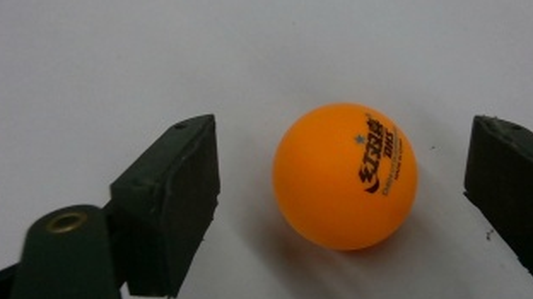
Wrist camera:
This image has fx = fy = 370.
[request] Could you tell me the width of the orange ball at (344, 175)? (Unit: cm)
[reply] 3.7
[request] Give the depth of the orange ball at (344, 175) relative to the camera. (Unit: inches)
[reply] 3.4
